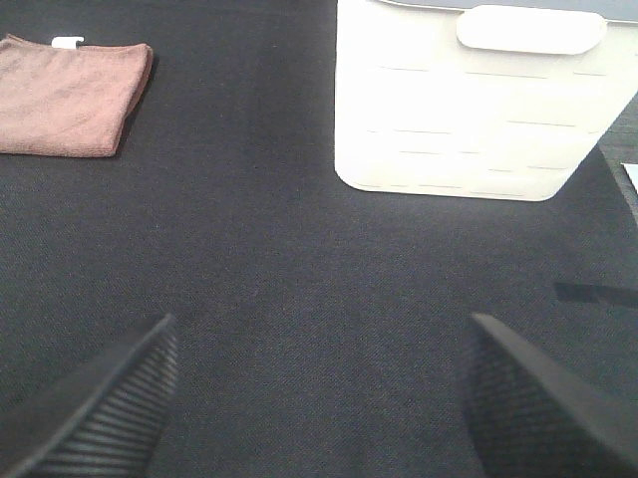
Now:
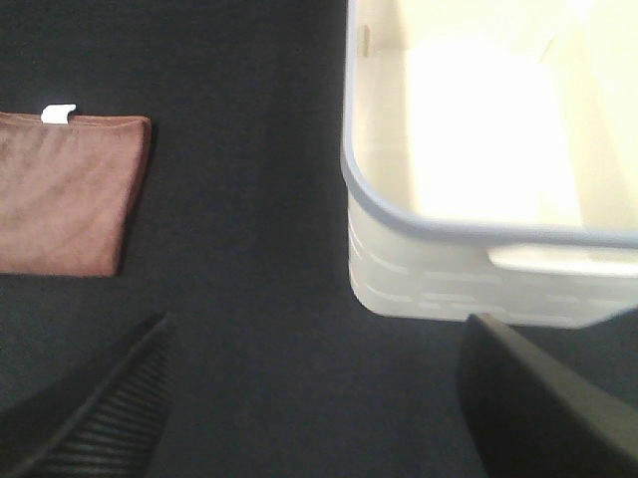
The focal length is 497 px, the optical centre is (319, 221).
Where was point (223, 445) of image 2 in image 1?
[214, 286]
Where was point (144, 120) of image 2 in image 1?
[147, 47]
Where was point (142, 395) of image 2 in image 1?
on the gripper
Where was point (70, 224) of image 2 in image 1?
[73, 117]
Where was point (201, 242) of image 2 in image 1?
[196, 138]
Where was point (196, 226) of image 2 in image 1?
[191, 127]
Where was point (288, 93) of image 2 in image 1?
[277, 41]
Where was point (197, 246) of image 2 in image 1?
[192, 141]
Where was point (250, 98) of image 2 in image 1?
[243, 43]
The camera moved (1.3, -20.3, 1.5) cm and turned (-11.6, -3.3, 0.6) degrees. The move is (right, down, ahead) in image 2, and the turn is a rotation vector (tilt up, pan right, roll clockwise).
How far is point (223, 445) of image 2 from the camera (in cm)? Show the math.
In image 1: (214, 286)
Lens distortion: small
Without the rotation = (214, 286) rotated by (11.6, 3.3, -0.6) degrees = (244, 186)
Parallax in y = 186 - 445 = -259 px
Pixels from centre = 186 - 221 = -35 px
Depth = (focal length * move down - pixels from centre * move ahead) / parallax = (497 * (-20.3) - (-35) * 1.5) / (-259) = (-10089.1 - (-52.5)) / (-259) = -10036.6 / (-259) = 38.8 cm
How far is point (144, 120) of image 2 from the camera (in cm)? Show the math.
In image 1: (147, 47)
Lens distortion: small
Without the rotation = (147, 47) rotated by (11.6, 3.3, -0.6) degrees = (161, -70)
Parallax in y = -70 - 120 = -190 px
Pixels from centre = -70 - 221 = -291 px
Depth = (focal length * move down - pixels from centre * move ahead) / parallax = (497 * (-20.3) - (-291) * 1.5) / (-190) = (-10089.1 - (-436.5)) / (-190) = -9652.6 / (-190) = 50.8 cm
